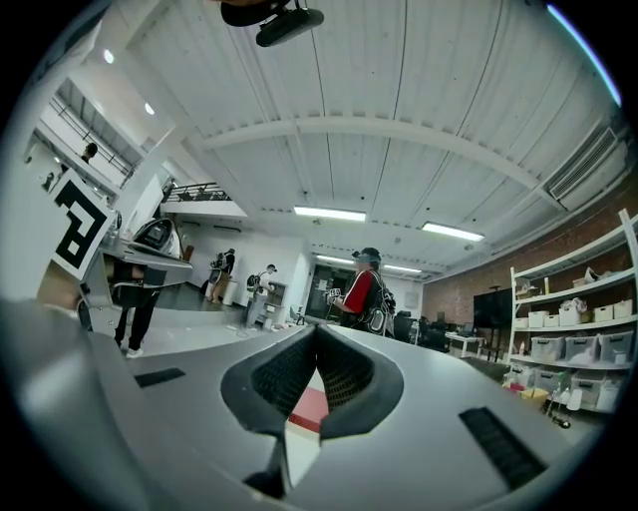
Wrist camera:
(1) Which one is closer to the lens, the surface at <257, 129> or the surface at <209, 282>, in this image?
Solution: the surface at <257, 129>
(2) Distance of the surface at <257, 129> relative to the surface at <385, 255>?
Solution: 15.4 feet
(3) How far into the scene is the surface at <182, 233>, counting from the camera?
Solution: 17.0 feet
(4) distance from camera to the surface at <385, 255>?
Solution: 15.6 feet
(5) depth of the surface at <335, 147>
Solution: 5.7 feet
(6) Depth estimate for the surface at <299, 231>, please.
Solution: 14.6 feet
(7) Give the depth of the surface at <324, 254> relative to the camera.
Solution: 18.1 feet
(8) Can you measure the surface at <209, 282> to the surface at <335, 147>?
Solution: 15.0 feet
